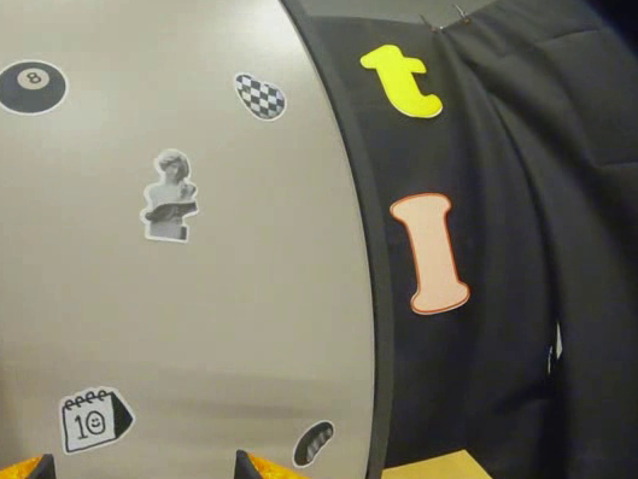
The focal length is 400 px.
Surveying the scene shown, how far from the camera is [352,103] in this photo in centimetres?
25.0

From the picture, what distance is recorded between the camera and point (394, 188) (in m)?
0.244

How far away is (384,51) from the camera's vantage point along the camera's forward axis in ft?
0.880

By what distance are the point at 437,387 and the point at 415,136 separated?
0.599 feet

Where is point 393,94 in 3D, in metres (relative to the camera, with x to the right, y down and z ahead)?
(0.065, -0.115, 0.260)

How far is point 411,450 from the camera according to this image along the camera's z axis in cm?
23.1

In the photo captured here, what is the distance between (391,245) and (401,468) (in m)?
0.151

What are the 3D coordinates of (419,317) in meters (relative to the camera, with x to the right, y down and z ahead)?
(0.066, 0.051, 0.236)

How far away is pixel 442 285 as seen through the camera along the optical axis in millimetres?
242

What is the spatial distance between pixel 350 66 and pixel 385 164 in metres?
0.086

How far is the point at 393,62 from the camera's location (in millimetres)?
267

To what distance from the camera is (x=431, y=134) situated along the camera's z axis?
0.850 ft

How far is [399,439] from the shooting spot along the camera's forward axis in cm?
22.9

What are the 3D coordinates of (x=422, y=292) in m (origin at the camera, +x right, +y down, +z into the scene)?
(0.068, 0.034, 0.238)

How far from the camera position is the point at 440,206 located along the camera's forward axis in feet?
0.821
